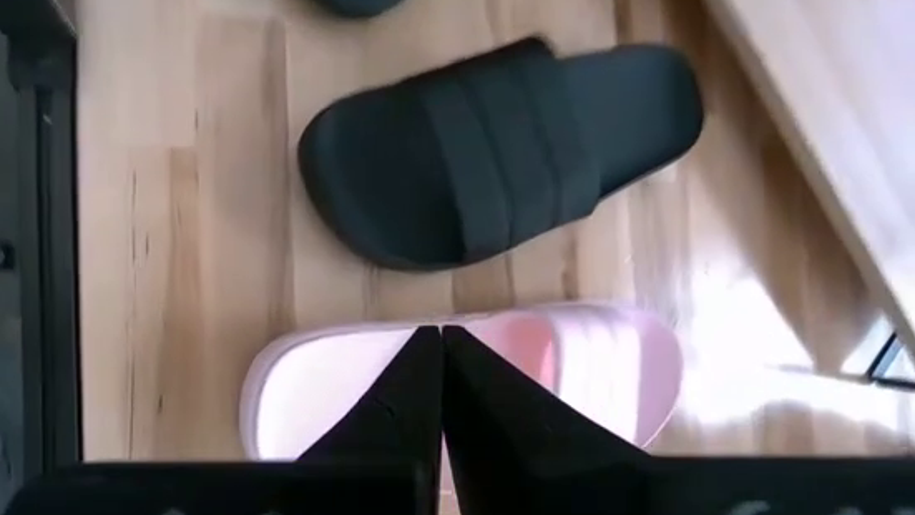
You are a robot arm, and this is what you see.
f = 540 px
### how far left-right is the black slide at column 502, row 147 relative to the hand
3.9 cm to the right.

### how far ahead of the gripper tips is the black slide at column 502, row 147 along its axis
16.2 cm.

